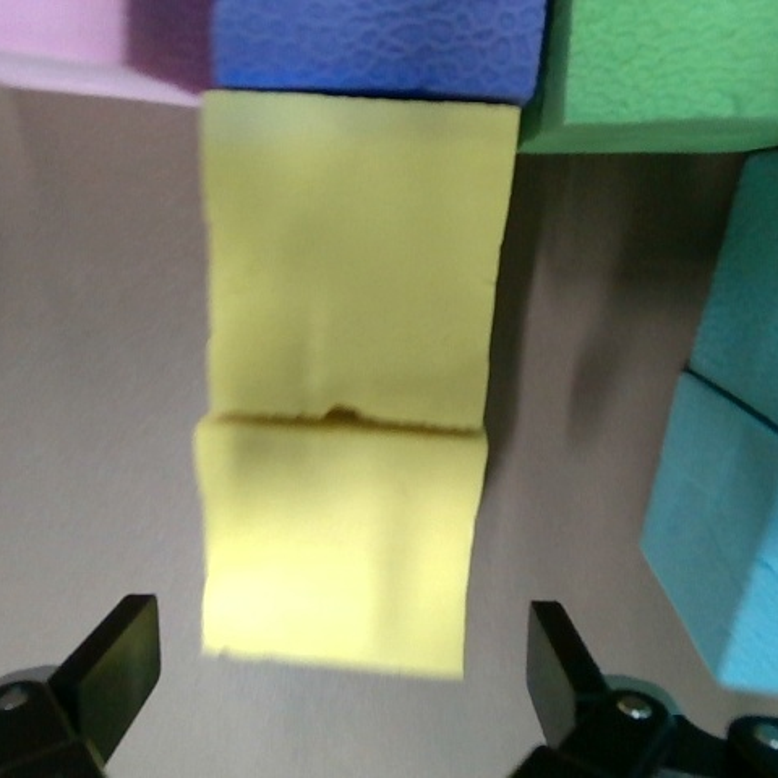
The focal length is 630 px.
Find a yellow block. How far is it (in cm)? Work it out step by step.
Location: (341, 522)
Endpoints: (208, 535), (468, 556)
Apparent size = √((468 − 208)² + (556 − 535)²) = 261 px
Actual size ≈ 5.8 cm
Depth = focal length × actual size / apparent size = 630 × 5.8 / 261 = 14.0 cm
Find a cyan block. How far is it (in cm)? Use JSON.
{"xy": [770, 535], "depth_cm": 13.1}
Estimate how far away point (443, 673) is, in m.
0.146
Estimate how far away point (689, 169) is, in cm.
16.5
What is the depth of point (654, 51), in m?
0.107
